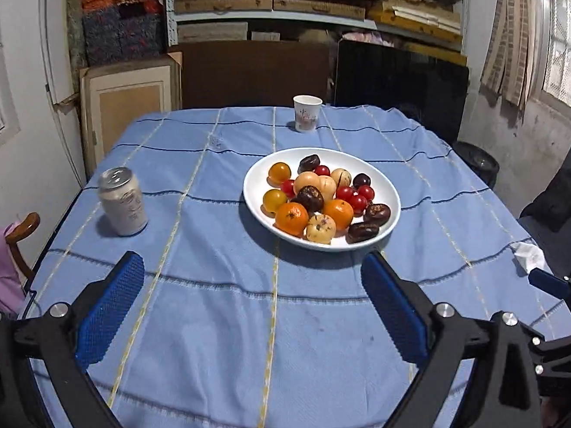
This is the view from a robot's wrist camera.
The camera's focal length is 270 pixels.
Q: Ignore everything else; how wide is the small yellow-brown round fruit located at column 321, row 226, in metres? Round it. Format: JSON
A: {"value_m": 0.04}
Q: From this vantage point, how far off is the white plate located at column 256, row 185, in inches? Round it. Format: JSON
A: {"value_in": 18}
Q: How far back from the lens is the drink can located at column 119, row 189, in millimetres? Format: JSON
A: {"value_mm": 334}
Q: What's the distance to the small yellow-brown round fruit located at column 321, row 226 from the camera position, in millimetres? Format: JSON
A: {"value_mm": 331}
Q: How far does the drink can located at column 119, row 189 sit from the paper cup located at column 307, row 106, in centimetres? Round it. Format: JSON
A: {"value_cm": 47}
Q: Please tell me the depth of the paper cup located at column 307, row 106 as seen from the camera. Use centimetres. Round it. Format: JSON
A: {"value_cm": 62}
